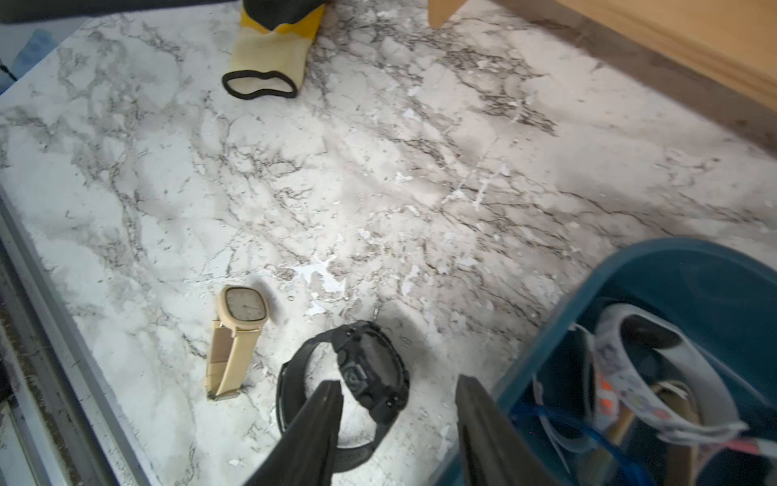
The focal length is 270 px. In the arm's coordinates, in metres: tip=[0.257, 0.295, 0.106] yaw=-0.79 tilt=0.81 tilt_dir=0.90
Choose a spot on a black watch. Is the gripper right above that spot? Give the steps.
Black watch: at (373, 371)
Where the gripper would land: (405, 373)
Error right in the image: about -0.015 m
Error up in the image: about 0.003 m
Image right, in the arm's axes = (cos(yaw), sin(yaw)) = (cos(-0.79), sin(-0.79)) = (0.704, -0.710)
Image up, in the arm's axes = (-sin(yaw), cos(yaw)) = (0.710, 0.704)
Move = error right * image right + error up * image up = -0.015 * (0.704, -0.710) + 0.003 * (0.710, 0.704) = (-0.008, 0.013) m
New position = tip + move = (0.257, 0.295) + (-0.008, 0.013) = (0.249, 0.308) m
Length of the move = sqrt((-0.008)^2 + 0.013^2) = 0.015 m
Lined up (within 0.02 m)? 0.015 < 0.02, so yes
